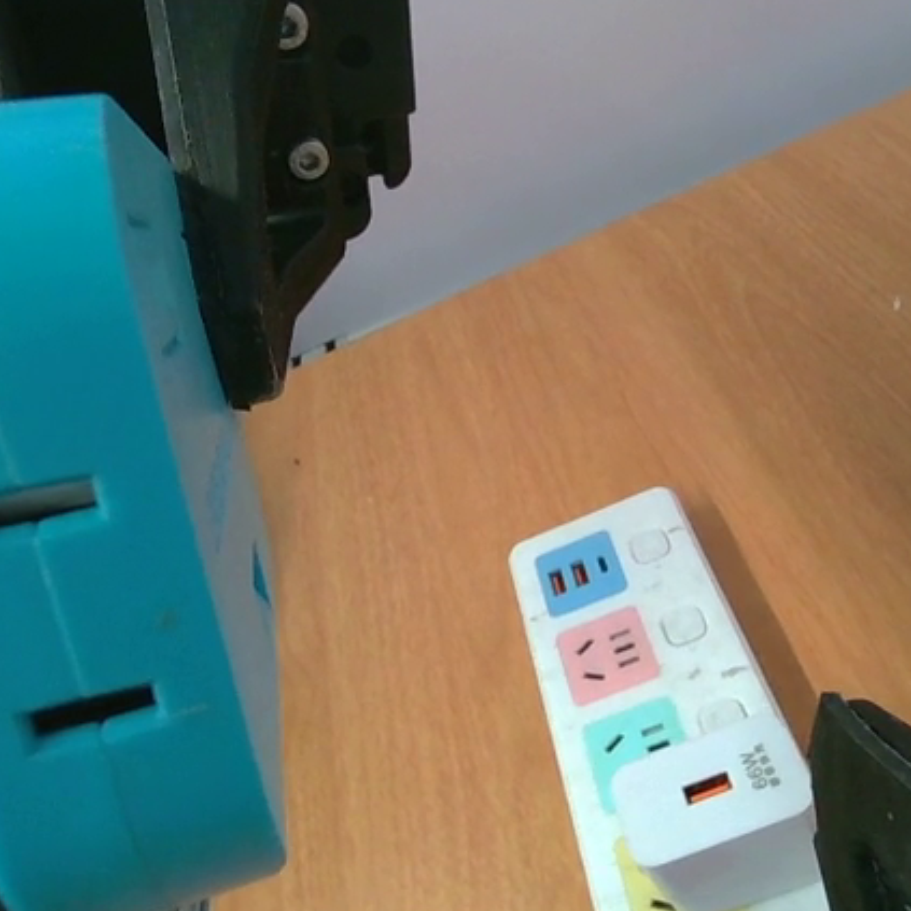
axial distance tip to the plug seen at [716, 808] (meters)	0.083
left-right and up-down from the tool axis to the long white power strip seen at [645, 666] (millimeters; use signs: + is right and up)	(52, -136)
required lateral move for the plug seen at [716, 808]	right
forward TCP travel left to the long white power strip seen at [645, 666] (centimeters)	17.4
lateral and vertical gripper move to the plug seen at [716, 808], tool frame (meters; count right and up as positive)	(0.055, -0.106)
